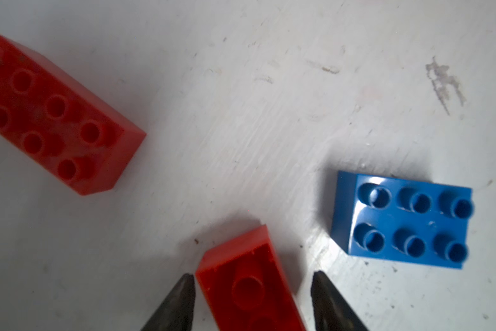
I'm wondering whether the dark blue brick at pixel <405, 220> is less wide than 20 millimeters. (Y/N) N
Along the viewing direction, how far away is the larger red brick at pixel <46, 116>? A rough figure will do. Reply in plain English. The larger red brick at pixel <46, 116> has a depth from the camera of 86 millimeters.
From where this photo was taken, how far away is the narrow red brick at pixel <243, 291>? A rough figure will do. Reply in plain English. The narrow red brick at pixel <243, 291> lies at roughly 89 millimeters from the camera.
Give me the range from the camera to the dark blue brick at pixel <405, 220>. A rough figure will do. Reply in plain English. The dark blue brick at pixel <405, 220> sits 87 millimeters from the camera.
